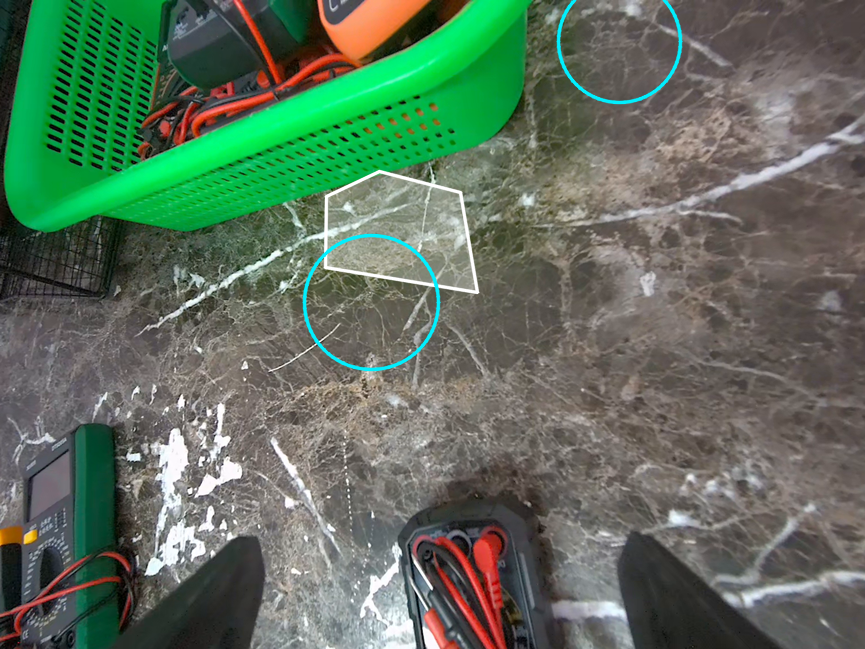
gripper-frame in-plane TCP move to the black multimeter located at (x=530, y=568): Right by 1.5 inches, then down by 2.6 inches.
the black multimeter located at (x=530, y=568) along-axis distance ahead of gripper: 1.7 inches.
